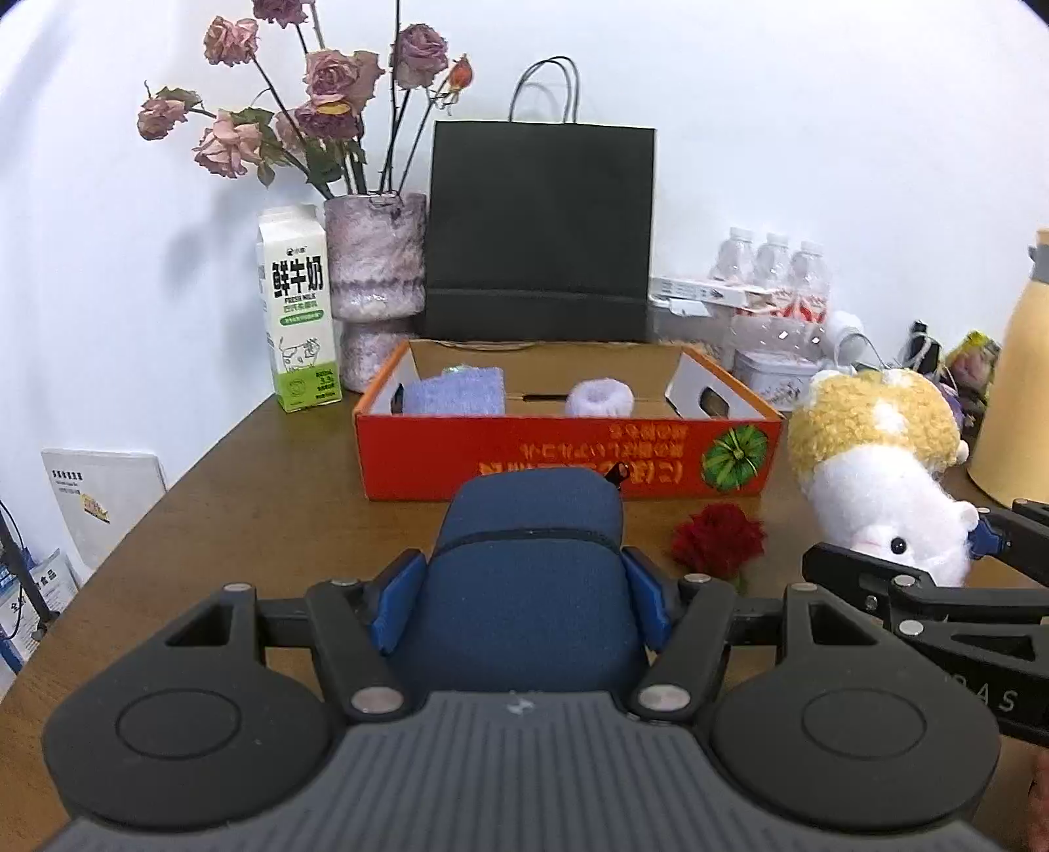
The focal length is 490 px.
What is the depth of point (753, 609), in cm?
9.2
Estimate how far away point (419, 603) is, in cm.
12.0
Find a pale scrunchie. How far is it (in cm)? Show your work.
Pixel: (598, 398)
Endpoints: (567, 396), (633, 398)
Size in the image = sqrt((633 - 567)^2 + (398 - 396)^2) = 66 px
Actual size ≈ 5.8 cm
Distance = focal length * actual size / size in the image = 490 * 5.8 / 66 = 43.1 cm
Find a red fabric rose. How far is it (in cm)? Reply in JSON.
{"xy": [719, 539], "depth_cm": 28.1}
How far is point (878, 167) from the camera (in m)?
0.548
